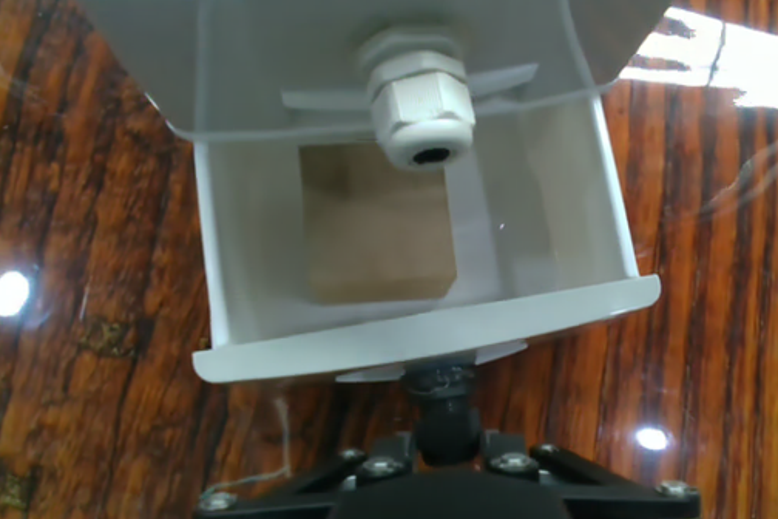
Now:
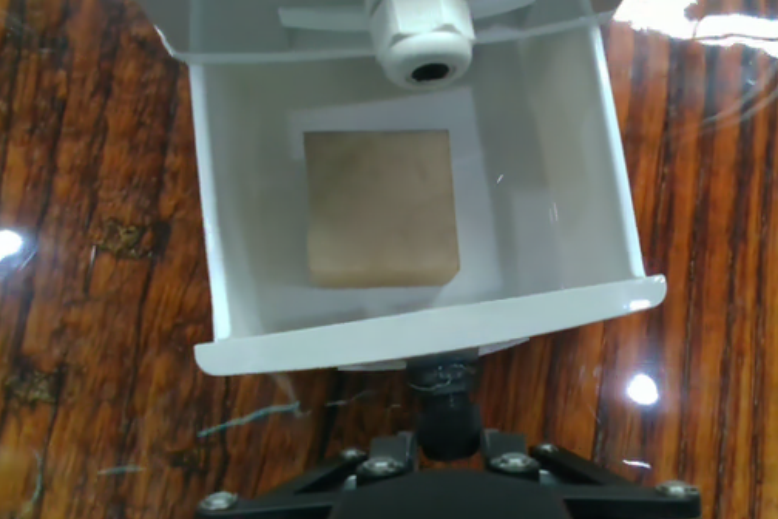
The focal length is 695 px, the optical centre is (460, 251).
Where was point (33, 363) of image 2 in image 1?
[6, 466]
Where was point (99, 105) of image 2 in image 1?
[90, 199]
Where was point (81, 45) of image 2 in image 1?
[75, 138]
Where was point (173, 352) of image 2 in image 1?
[150, 456]
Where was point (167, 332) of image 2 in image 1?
[145, 435]
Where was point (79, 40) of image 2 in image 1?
[74, 133]
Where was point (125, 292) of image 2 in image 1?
[105, 392]
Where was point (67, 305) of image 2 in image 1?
[45, 404]
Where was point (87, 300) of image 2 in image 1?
[65, 400]
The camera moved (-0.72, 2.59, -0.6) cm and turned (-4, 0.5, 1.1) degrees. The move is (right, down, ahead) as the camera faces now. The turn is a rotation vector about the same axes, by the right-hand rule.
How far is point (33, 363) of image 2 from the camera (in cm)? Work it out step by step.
Same point in image 1: (6, 466)
Lens distortion: small
With the camera's turn undone = (6, 466) rotated by (4, -0.5, -1.1) degrees = (10, 423)
Parallax in y = 423 - 363 = 60 px
Pixels from centre = 423 - 251 = 172 px
Depth = (focal length * move down - pixels from centre * move ahead) / parallax = (695 * 2.59 - 172 * (-0.6)) / 60 = (1800.05 - (-103.2)) / 60 = 1903.25 / 60 = 31.7 cm
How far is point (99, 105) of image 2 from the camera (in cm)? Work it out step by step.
Same point in image 1: (90, 199)
Lens distortion: small
With the camera's turn undone = (90, 199) rotated by (4, -0.5, -1.1) degrees = (78, 157)
Parallax in y = 157 - 105 = 52 px
Pixels from centre = 157 - 251 = -94 px
Depth = (focal length * move down - pixels from centre * move ahead) / parallax = (695 * 2.59 - (-94) * (-0.6)) / 52 = (1800.05 - 56.4) / 52 = 1743.65 / 52 = 33.5 cm
